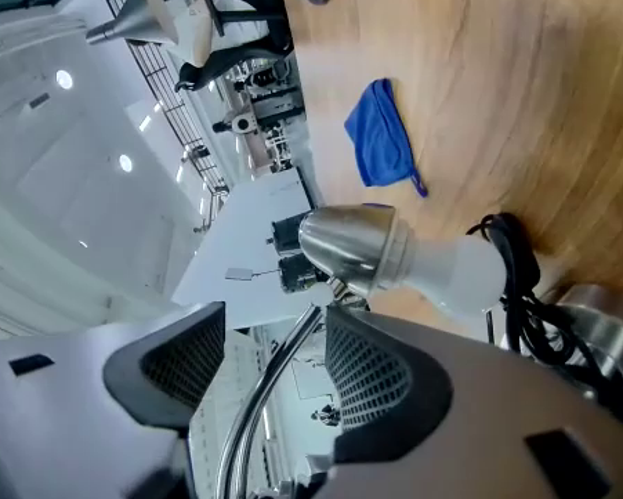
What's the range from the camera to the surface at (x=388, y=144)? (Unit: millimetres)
Around 264 millimetres.

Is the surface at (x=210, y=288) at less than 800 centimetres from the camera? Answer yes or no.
Yes.

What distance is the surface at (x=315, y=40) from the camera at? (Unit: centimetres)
Around 33.4 centimetres.

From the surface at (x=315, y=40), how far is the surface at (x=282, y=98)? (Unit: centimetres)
Around 276.6 centimetres.

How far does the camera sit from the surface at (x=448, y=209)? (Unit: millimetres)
Around 223 millimetres.

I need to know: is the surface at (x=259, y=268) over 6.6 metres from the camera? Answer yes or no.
No.

